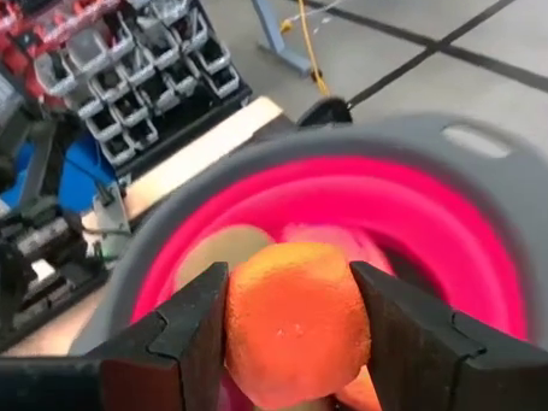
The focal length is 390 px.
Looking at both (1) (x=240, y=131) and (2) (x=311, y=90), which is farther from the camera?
(2) (x=311, y=90)

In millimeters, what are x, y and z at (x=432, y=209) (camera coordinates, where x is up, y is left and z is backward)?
(-2, -78, -195)

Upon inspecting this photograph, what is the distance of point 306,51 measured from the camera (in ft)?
8.103

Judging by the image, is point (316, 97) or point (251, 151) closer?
point (251, 151)

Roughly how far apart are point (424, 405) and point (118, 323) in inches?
6.54

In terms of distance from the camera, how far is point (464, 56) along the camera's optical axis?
1925mm

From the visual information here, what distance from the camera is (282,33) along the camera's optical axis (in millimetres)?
2736

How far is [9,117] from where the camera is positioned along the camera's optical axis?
531 millimetres

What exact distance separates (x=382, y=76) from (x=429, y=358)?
215.2cm

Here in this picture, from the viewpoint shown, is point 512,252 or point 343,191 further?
point 343,191

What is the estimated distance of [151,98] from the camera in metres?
2.101

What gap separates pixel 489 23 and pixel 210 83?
1467 millimetres

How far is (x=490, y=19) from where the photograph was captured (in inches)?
79.85

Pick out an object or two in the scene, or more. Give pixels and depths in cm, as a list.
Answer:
- orange fruit [293, 323]: 8.8 cm

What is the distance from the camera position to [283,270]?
91 millimetres

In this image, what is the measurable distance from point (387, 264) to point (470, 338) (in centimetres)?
13.5

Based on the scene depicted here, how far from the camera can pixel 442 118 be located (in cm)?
19.7

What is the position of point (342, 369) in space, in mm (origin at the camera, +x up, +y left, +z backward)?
(-37, -15, -89)
